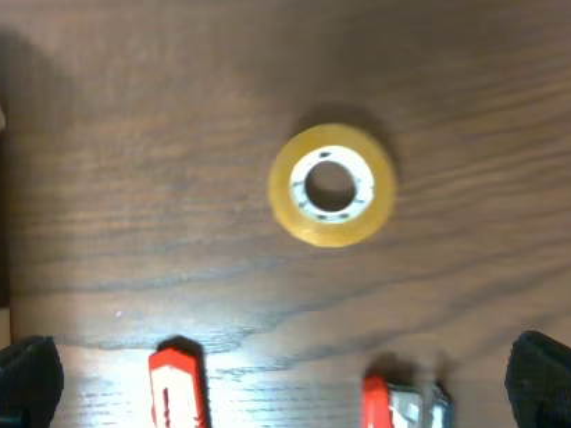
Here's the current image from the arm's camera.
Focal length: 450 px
Point 117,49: less than 42 cm from camera? Yes or no?
yes
Is point 321,420 farther from the camera than point 21,360? Yes or no?
yes
Let me know the depth of point 499,107.
21.3 cm
